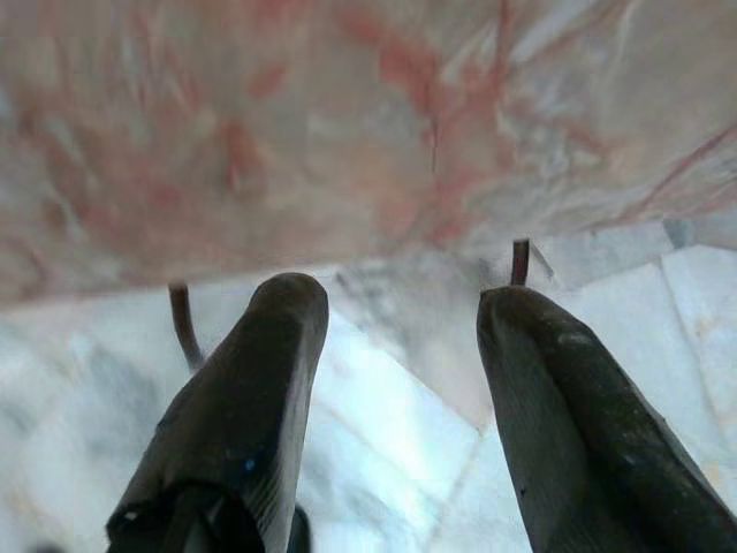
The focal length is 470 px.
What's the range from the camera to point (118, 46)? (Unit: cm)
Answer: 19.7 centimetres
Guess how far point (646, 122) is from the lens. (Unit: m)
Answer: 0.330 metres
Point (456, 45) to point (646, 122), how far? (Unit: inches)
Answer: 7.4 inches
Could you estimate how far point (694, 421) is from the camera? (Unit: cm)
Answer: 72.7 centimetres
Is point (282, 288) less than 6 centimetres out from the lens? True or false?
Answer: false
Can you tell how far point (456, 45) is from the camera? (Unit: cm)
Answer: 22.7 centimetres
